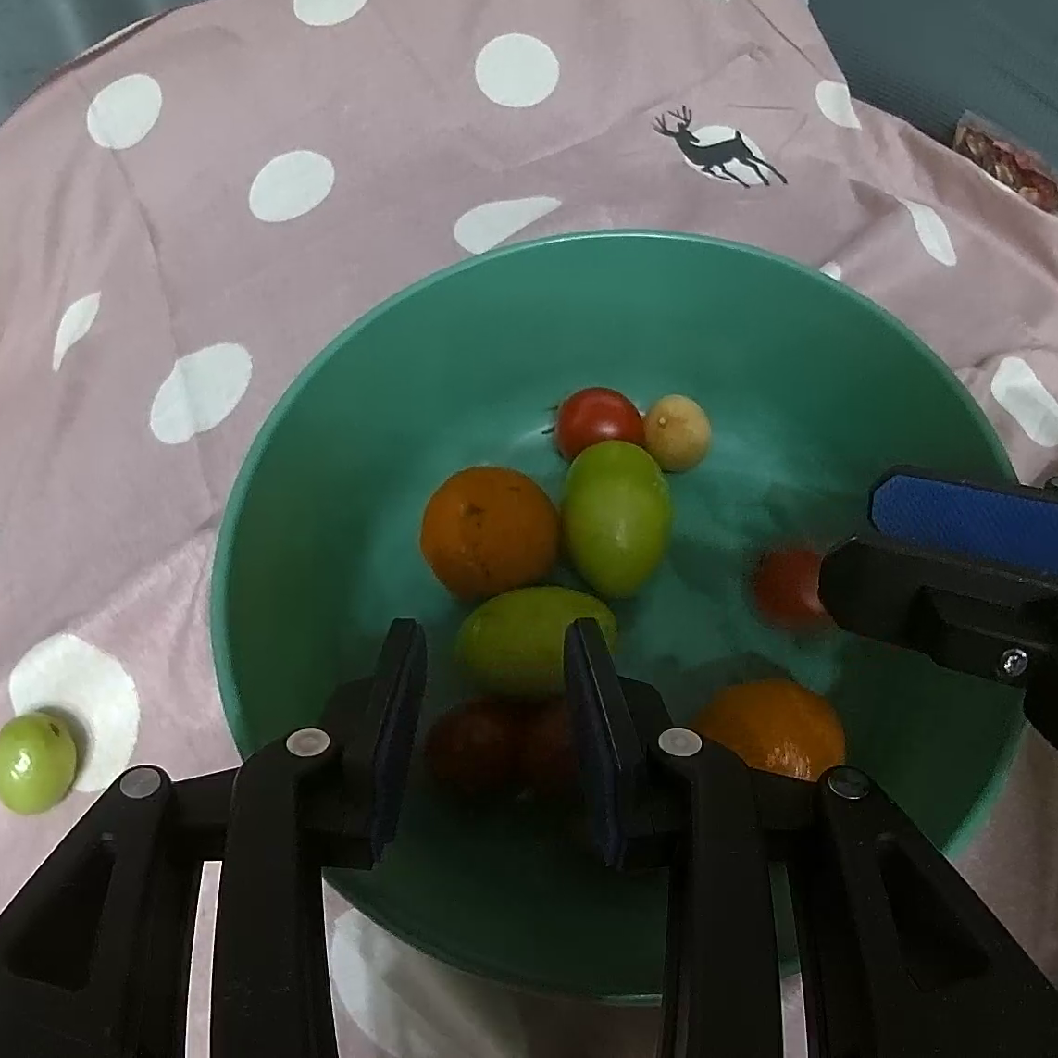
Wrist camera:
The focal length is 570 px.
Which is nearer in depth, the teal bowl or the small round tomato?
the teal bowl
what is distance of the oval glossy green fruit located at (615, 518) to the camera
about 16.7 centimetres
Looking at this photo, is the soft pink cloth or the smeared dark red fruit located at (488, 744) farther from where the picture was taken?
the soft pink cloth
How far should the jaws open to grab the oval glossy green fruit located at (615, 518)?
about 3.5 centimetres
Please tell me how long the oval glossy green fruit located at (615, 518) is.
about 5.0 centimetres
